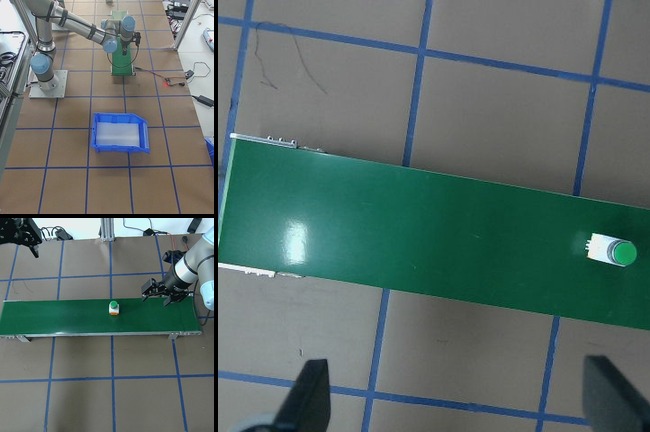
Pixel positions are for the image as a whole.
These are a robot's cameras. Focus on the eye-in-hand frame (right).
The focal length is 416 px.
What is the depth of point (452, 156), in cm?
58.1
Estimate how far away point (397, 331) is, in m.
0.58
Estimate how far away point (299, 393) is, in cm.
12.1
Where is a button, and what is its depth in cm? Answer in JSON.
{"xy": [612, 252], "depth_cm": 47.2}
